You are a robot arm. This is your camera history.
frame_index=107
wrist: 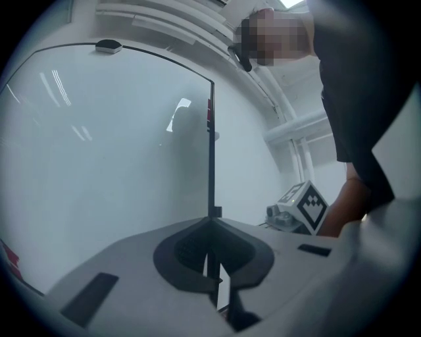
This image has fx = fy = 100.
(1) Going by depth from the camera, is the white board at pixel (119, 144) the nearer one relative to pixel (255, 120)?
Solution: yes
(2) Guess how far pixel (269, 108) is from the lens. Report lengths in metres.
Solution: 1.693 m
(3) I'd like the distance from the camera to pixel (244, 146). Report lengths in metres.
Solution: 1.019 m
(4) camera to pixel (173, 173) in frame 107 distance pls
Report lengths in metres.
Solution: 0.229 m
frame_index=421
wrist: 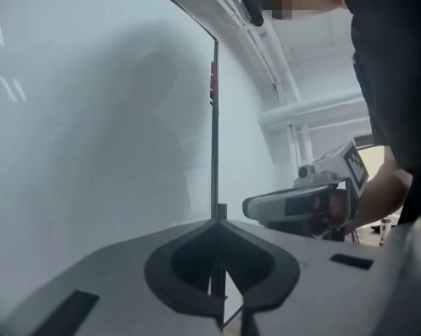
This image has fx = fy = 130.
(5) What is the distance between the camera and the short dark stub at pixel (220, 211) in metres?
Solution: 0.274 m
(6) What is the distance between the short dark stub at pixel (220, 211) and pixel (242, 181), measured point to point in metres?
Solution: 0.782 m
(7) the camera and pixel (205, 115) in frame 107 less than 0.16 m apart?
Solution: no
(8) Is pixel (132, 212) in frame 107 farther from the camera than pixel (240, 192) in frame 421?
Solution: no
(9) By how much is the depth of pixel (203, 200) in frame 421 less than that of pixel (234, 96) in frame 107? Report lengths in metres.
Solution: 0.918 m
